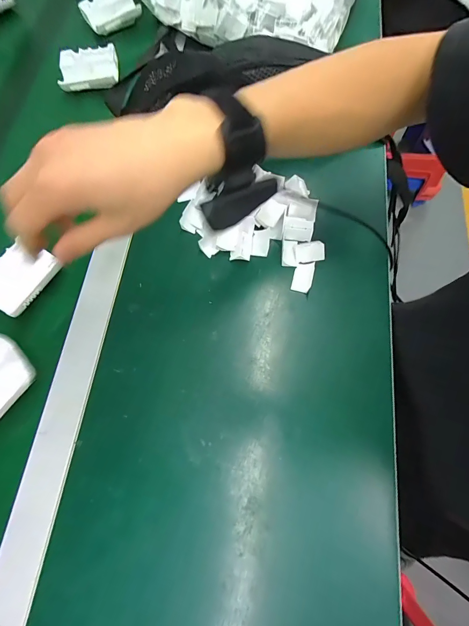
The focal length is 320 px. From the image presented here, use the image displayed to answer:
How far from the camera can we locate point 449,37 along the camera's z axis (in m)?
0.22

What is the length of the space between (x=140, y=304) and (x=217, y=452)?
174 millimetres

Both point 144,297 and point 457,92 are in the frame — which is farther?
point 144,297

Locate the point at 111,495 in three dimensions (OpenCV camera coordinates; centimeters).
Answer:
(-11.3, 16.7, 29.0)

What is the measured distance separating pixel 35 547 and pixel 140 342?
202mm

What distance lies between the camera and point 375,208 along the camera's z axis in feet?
1.38

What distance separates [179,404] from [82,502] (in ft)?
0.39

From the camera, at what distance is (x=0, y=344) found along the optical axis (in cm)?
30.9

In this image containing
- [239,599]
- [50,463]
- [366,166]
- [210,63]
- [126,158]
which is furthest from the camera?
[366,166]

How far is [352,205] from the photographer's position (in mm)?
431

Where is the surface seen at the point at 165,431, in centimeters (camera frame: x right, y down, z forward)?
(-6.7, 11.5, 30.6)

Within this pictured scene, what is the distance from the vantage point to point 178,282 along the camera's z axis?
0.36 m

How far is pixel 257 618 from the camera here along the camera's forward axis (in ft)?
0.84

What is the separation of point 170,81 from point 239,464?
416mm

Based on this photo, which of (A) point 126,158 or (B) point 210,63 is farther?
(B) point 210,63

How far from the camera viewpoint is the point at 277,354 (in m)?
0.33

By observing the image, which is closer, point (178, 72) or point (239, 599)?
point (239, 599)

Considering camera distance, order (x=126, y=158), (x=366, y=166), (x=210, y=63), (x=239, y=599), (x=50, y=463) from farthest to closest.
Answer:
(x=366, y=166) → (x=210, y=63) → (x=50, y=463) → (x=239, y=599) → (x=126, y=158)

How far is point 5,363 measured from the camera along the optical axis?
0.999ft

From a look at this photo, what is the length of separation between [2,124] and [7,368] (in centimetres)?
41.3

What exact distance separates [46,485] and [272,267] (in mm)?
312

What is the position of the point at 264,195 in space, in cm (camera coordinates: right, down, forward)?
(2.6, -10.2, 27.6)

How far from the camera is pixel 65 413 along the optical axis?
314mm
